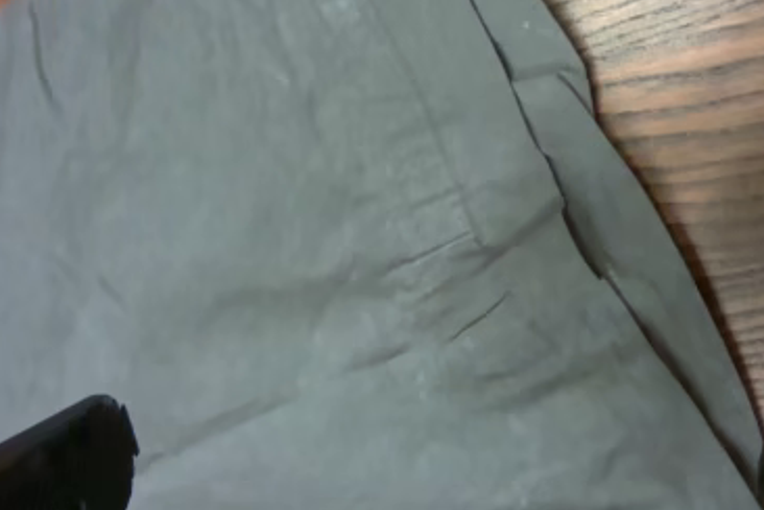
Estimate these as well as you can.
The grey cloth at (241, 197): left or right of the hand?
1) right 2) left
2
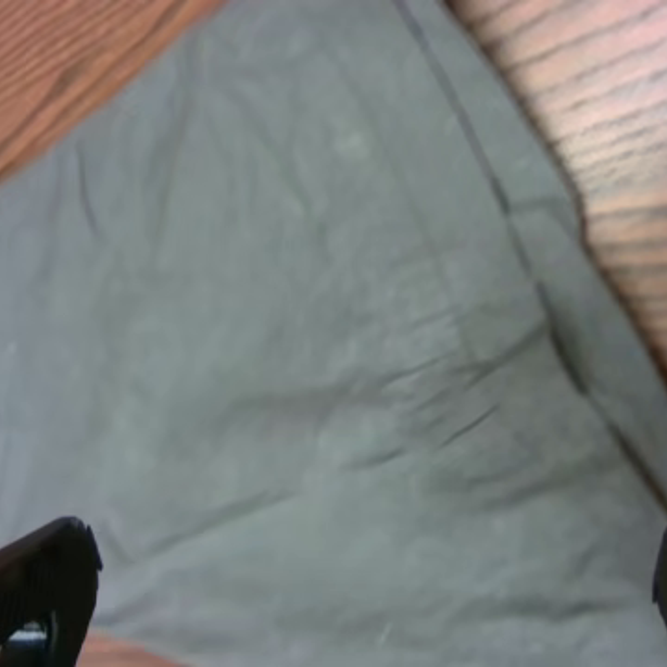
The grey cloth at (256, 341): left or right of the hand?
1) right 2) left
2
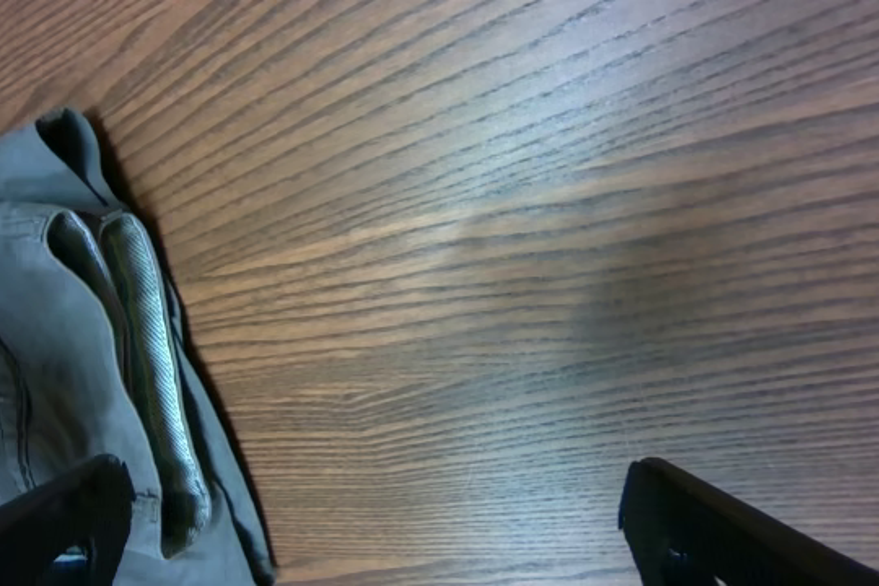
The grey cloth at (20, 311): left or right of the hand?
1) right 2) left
2
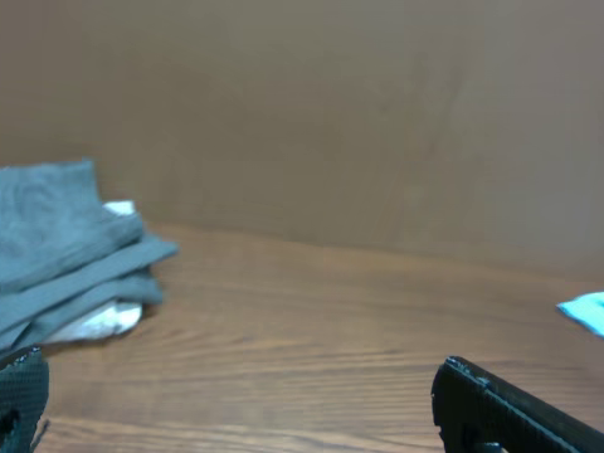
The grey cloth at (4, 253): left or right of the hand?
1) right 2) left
2
